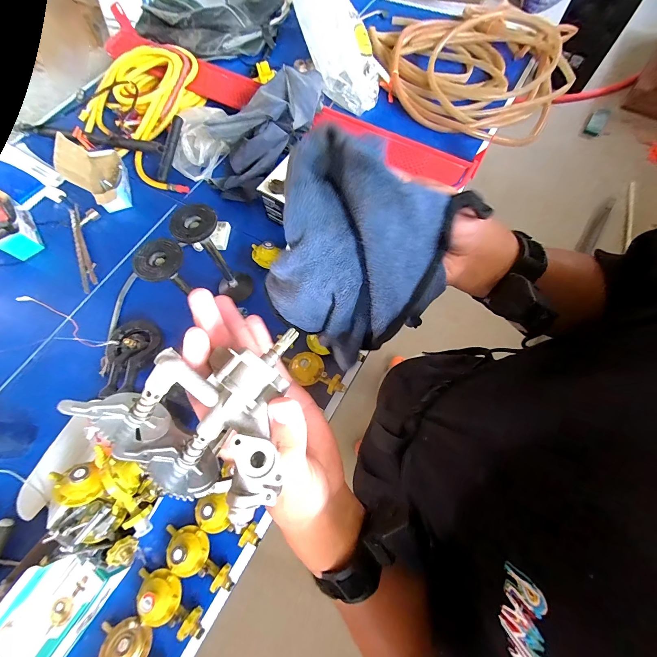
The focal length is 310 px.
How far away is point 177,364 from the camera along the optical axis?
0.580ft

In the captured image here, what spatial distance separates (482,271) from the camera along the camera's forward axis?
0.278 m

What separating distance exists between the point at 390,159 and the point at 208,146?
61.0 cm

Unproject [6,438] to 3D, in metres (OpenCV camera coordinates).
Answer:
(-0.758, 0.258, 0.726)

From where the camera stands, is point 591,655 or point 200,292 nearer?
point 200,292

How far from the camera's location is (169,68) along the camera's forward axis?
1.165 m

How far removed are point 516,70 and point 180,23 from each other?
1.399 meters

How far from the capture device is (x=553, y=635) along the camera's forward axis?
0.789ft

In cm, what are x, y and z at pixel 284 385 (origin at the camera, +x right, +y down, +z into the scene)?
(-2.5, 3.3, 17.6)

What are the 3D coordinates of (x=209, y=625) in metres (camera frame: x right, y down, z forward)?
(-0.227, 0.565, 0.586)

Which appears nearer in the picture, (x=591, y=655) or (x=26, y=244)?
(x=591, y=655)

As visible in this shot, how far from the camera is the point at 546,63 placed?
1.186 m

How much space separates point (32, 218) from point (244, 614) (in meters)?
1.693

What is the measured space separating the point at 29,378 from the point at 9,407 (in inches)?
2.98

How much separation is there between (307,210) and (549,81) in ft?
5.080

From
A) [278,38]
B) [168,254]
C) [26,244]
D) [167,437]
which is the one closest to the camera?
[167,437]

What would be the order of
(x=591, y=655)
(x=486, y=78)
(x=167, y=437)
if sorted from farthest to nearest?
(x=486, y=78)
(x=591, y=655)
(x=167, y=437)

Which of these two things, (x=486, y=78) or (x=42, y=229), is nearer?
(x=42, y=229)

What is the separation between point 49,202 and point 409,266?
4.556 ft

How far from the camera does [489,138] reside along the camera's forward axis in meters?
1.038

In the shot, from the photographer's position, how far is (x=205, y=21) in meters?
1.275

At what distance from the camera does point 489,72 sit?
3.763ft

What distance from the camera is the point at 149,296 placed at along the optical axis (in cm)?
90.0
